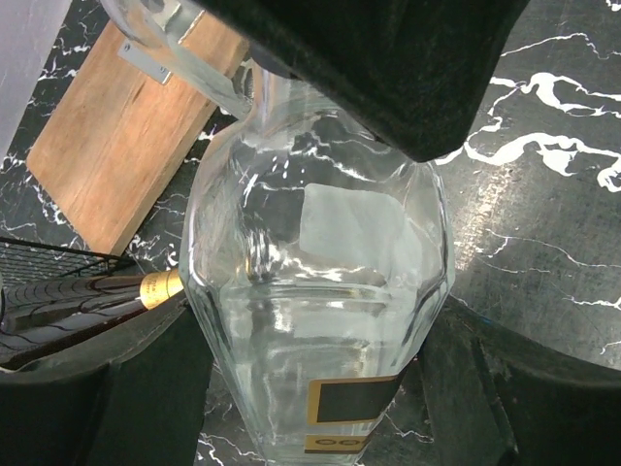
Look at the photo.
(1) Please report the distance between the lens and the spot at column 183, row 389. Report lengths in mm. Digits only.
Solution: 112
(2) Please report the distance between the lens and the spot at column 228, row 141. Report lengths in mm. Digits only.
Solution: 98
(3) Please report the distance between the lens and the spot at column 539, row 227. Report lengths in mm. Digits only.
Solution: 239
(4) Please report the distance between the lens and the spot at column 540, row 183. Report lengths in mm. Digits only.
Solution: 243
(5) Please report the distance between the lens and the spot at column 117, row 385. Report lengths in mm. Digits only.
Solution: 76
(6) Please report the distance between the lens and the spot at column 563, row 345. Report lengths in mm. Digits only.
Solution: 220
